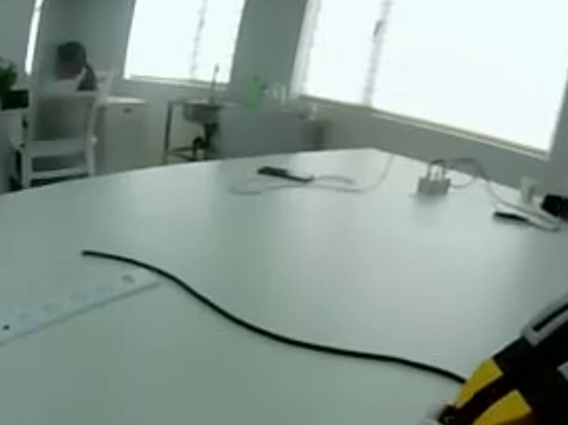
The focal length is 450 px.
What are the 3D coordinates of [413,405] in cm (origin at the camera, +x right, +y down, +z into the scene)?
(12.4, 19.4, 40.4)

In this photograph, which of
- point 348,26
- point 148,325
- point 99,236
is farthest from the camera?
point 348,26

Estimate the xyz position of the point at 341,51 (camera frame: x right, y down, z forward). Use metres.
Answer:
(0.350, -1.135, 2.985)

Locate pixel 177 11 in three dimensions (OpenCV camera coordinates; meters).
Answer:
(-1.194, -2.029, 4.163)

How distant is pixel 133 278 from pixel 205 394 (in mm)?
270

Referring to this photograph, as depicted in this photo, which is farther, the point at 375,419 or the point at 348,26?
the point at 348,26

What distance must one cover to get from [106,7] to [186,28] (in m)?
1.943

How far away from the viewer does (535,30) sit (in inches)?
81.40

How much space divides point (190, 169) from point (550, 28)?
2.041 metres

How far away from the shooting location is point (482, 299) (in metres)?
0.659

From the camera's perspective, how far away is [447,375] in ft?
1.489

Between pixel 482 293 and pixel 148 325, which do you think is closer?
pixel 148 325

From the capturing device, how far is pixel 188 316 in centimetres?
53.7

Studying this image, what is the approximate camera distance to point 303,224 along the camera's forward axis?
0.926 m

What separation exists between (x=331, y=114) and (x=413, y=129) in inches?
25.33

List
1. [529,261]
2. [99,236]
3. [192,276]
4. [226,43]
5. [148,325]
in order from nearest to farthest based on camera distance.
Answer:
[148,325], [192,276], [99,236], [529,261], [226,43]

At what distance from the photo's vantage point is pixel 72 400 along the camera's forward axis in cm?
36.8

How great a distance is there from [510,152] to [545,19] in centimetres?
82.0

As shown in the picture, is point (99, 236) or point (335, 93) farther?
point (335, 93)

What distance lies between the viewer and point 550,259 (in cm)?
89.8

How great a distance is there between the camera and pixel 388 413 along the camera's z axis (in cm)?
39.1

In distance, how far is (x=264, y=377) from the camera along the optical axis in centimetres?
43.6

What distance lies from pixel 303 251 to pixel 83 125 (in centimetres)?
241.6
